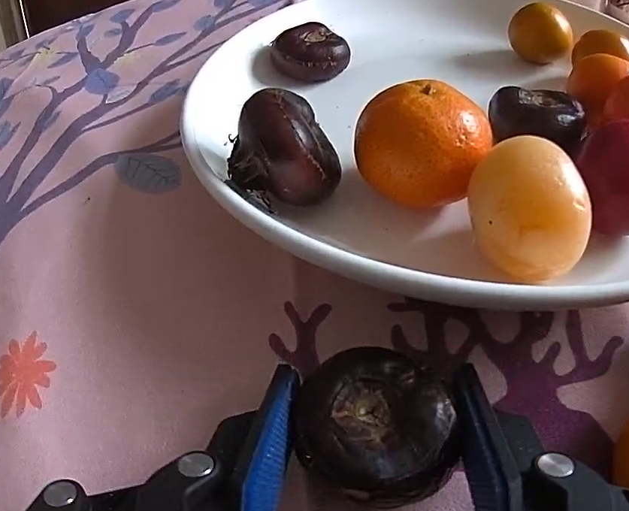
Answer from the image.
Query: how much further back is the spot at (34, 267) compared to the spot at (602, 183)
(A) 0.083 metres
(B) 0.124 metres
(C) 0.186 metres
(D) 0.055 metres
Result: (D) 0.055 metres
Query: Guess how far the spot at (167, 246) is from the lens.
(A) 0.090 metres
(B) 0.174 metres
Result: (B) 0.174 metres
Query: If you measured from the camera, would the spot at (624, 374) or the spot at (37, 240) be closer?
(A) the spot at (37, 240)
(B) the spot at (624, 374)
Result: (B) the spot at (624, 374)
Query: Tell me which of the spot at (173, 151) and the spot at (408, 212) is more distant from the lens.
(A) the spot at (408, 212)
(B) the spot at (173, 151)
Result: (B) the spot at (173, 151)
